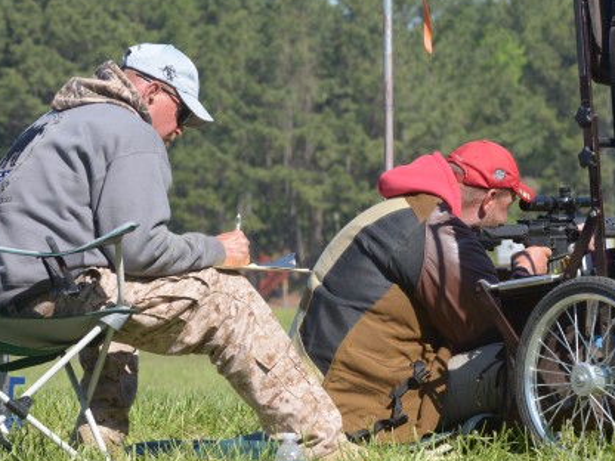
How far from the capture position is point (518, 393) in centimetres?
959

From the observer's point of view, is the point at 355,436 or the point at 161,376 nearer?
the point at 355,436

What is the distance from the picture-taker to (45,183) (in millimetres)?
9052

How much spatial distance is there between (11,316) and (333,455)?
3.55ft

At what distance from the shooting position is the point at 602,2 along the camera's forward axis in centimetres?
975

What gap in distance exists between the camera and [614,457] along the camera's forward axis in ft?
29.2

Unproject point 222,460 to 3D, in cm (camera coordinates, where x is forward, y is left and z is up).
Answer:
(903, 24, -65)

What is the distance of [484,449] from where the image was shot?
30.9ft

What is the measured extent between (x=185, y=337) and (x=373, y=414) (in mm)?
1323

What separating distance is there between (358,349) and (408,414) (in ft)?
0.91

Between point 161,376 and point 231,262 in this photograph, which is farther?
point 161,376

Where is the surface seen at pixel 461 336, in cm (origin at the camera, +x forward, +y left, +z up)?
(1039, -50, -34)

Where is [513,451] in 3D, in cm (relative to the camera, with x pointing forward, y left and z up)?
(979, -63, -68)

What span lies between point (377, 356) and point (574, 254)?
3.28ft

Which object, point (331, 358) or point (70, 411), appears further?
point (70, 411)

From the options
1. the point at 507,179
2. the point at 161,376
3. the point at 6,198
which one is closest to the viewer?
the point at 6,198

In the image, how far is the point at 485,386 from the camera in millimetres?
10144

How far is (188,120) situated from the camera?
10056 mm

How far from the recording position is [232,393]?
16.4m

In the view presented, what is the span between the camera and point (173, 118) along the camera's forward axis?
32.3ft

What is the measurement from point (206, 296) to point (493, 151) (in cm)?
229

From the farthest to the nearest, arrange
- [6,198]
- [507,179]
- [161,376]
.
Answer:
[161,376], [507,179], [6,198]

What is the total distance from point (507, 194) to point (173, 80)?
195 cm
